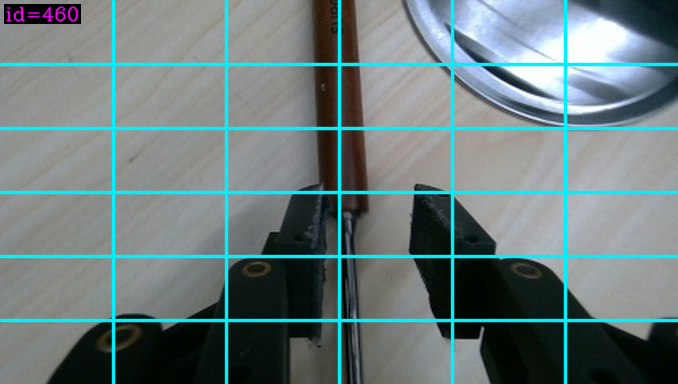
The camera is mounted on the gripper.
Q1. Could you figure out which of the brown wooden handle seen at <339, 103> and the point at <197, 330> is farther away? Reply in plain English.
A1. As for the brown wooden handle seen at <339, 103> and the point at <197, 330>, the farther away is the brown wooden handle seen at <339, 103>.

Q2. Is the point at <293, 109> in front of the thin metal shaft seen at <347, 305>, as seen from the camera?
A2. nope

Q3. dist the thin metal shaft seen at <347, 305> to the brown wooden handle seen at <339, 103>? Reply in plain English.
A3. The thin metal shaft seen at <347, 305> and the brown wooden handle seen at <339, 103> sit about 7.4 cm from each other.

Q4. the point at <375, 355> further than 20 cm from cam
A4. nope

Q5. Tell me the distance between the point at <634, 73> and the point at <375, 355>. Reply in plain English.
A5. The straight-line distance between the point at <634, 73> and the point at <375, 355> is 16.0 cm.

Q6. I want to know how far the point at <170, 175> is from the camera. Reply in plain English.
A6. From where the picture was taken, the point at <170, 175> is about 13.5 cm away.

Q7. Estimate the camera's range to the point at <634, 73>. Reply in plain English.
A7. From the viewpoint of this photo, the point at <634, 73> is 14.8 cm away.

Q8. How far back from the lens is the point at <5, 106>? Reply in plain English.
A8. The point at <5, 106> has a depth from the camera of 13.8 cm.

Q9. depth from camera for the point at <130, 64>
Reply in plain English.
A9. Along the camera's viewing axis, the point at <130, 64> is 14.4 cm out.

